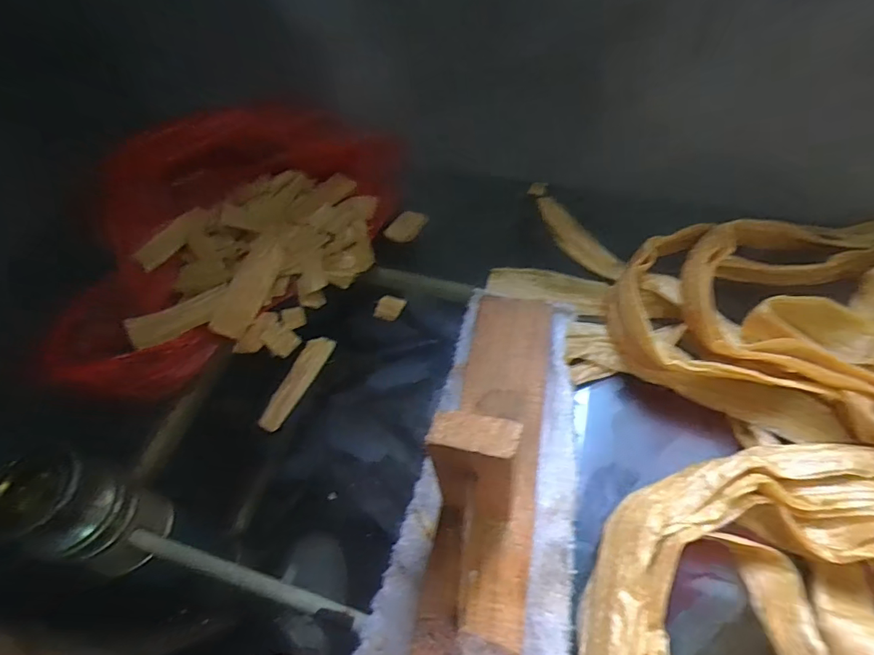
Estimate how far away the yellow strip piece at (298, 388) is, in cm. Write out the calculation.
Opposite edges: (325, 337), (264, 431)
True size ≈ 8.8 cm
Apparent size = √((325 − 264)² + (431 − 337)²) = 112 px
Focal length ≈ 480 px
Distance = focal length × true size / apparent size = 480 × 8.8 / 112 = 37.7 cm
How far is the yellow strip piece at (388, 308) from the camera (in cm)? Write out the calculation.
Opposite edges: (376, 304), (402, 312)
True size ≈ 2.4 cm
Apparent size = √((402 − 376)² + (312 − 304)²) = 27 px
Distance = focal length × true size / apparent size = 480 × 2.4 / 27 = 42.7 cm
